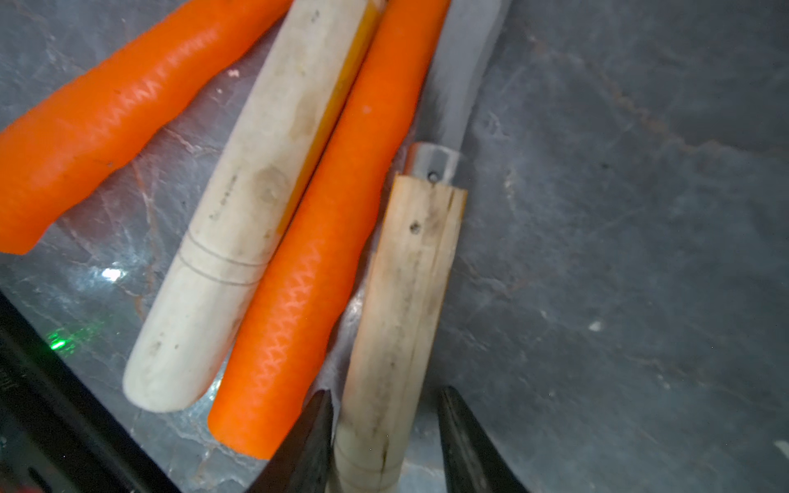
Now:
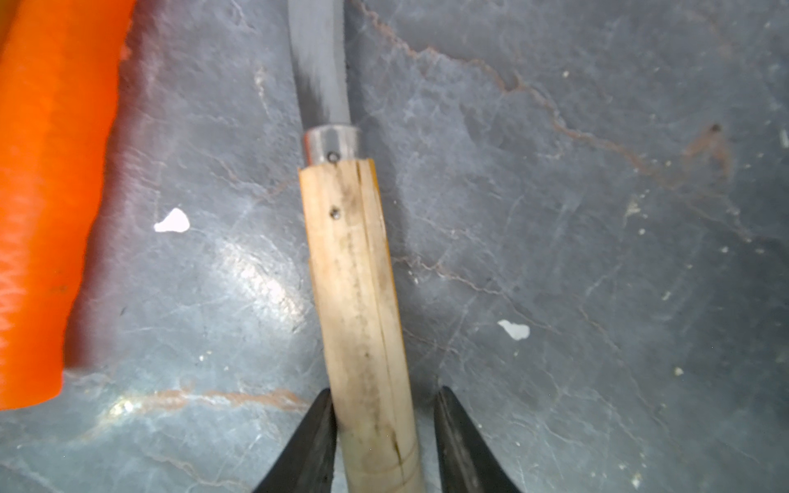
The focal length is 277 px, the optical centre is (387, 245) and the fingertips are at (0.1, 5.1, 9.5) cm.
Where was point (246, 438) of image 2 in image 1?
out of view
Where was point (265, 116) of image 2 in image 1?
[512, 217]
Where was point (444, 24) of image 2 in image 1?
[732, 114]
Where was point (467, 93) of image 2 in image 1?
[758, 186]
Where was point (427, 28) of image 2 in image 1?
[711, 120]
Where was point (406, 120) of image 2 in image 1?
[672, 218]
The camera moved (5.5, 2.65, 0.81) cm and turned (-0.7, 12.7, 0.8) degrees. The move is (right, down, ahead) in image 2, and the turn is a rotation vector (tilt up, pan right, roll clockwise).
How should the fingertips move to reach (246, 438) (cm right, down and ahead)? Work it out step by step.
Match in image 1: out of view, so can't triangulate
Depth ≈ 9.8 cm
Right of the camera ≈ -5.0 cm
Down from the camera ≈ 6.4 cm
From the fingertips = (right, down, depth) − fingertips = (-5.0, 6.4, 9.8) − (0.1, 5.1, 9.5) = (-5.1, 1.3, 0.3) cm
Between the fingers? no
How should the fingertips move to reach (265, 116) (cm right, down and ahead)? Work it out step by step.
Match in image 1: (512, 217)
Lens distortion: small
Without the rotation = (512, 217) rotated by (0.7, -12.7, -0.8) degrees = (444, 214)
Parallax in x = 444 − 265 = 179 px
Pixels from centre = 444 − 387 = 57 px
Depth = (focal length × move right − pixels from centre × move ahead) / parallax = (277 × 5.5 − 57 × 0.81) / 179 = (1523.5 − 46.17) / 179 = 1477.33 / 179 = 8.3 cm
Right of the camera ≈ -3.6 cm
Down from the camera ≈ -3.6 cm
From the fingertips = (right, down, depth) − fingertips = (-3.6, -3.6, 8.3) − (0.1, 5.1, 9.5) = (-3.7, -8.7, -1.2) cm
Between the fingers? no
